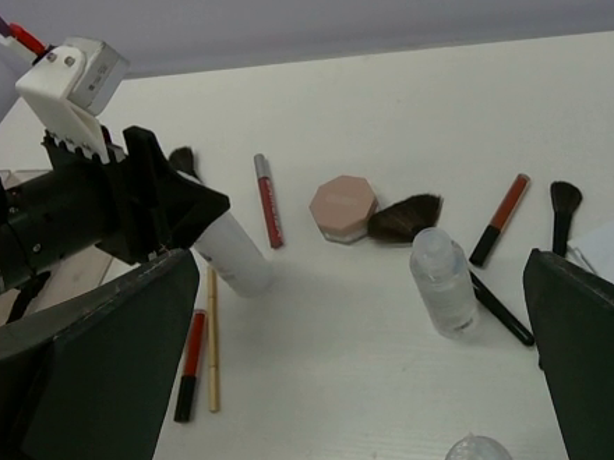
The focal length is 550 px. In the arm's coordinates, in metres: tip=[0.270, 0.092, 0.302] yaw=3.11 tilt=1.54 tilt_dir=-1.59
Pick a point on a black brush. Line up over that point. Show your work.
Black brush: at (564, 194)
Going straight down, the gripper lands at: (459, 445)
Gap right in the picture ≈ 0.105 m
Gap up in the picture ≈ 0.226 m
Picture right, in the arm's axes = (cos(yaw), sin(yaw)) = (cos(3.11), sin(3.11)) = (-1.000, 0.032)
Picture up, in the arm's axes = (-sin(yaw), cos(yaw)) = (-0.032, -1.000)
Move = gap right × picture right + gap up × picture up = 0.105 × (-1.000, 0.032) + 0.226 × (-0.032, -1.000) = (-0.112, -0.223) m
Goal = tip + move = (0.270, 0.092) + (-0.112, -0.223) = (0.158, -0.131) m
Distance to move = √((-0.112)² + (-0.223)²) = 0.250 m
Lined up to begin with (within 0.02 m)? 0.250 ≥ 0.02, so no
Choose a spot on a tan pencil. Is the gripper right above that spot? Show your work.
Tan pencil: at (211, 287)
Going straight down, the gripper lands at: (459, 445)
Gap right in the picture ≈ -0.239 m
Gap up in the picture ≈ 0.184 m
Picture right, in the arm's axes = (cos(yaw), sin(yaw)) = (cos(3.11), sin(3.11)) = (-1.000, 0.032)
Picture up, in the arm's axes = (-sin(yaw), cos(yaw)) = (-0.032, -1.000)
Move = gap right × picture right + gap up × picture up = -0.239 × (-1.000, 0.032) + 0.184 × (-0.032, -1.000) = (0.233, -0.192) m
Goal = tip + move = (0.270, 0.092) + (0.233, -0.192) = (0.503, -0.100) m
Distance to move = √(0.233² + (-0.192)²) = 0.302 m
Lined up (within 0.02 m)? 0.302 ≥ 0.02, so no
